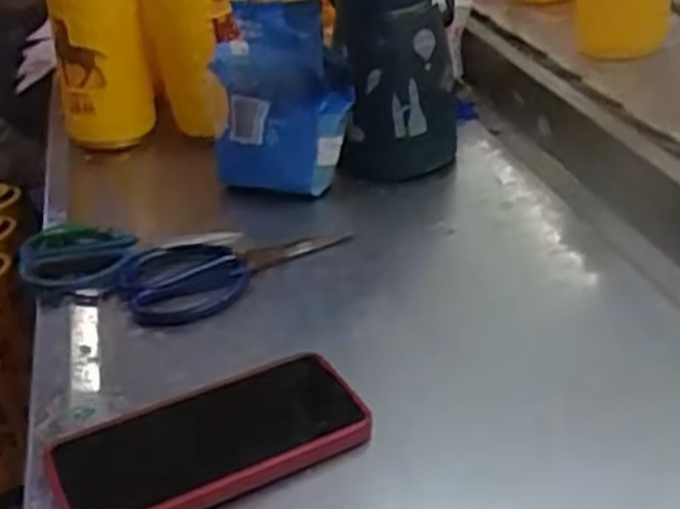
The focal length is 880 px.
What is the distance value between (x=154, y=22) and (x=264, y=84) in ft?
0.535

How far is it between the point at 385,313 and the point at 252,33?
24.9 cm

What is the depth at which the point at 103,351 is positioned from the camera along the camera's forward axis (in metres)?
0.597

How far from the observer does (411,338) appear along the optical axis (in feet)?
1.936

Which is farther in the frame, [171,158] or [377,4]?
[171,158]

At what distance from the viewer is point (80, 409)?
1.764ft

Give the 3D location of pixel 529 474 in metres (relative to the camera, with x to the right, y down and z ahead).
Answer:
(0.102, 0.119, 0.472)

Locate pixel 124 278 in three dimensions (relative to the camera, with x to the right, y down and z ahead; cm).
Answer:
(-16.1, 1.8, 66.3)

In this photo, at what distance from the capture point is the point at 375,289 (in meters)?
0.636

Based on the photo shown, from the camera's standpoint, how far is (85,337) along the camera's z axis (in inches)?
23.47

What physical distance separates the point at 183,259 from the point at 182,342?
0.099m

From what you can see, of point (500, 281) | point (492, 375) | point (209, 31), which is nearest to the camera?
point (492, 375)

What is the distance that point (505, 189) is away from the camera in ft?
2.474

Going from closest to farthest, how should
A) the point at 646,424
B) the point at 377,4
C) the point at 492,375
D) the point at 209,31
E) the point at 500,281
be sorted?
the point at 646,424 → the point at 492,375 → the point at 500,281 → the point at 377,4 → the point at 209,31

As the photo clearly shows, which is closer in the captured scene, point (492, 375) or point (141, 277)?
point (492, 375)

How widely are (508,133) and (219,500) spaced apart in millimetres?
589

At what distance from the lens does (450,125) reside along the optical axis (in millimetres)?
788

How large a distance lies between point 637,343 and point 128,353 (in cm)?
33.1

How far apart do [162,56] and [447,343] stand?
482 millimetres

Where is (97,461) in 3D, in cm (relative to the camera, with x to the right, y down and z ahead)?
(-13.6, 11.6, 49.6)

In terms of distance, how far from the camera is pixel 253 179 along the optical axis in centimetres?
78.3

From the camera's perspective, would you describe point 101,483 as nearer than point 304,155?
Yes

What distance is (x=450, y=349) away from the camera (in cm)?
57.9
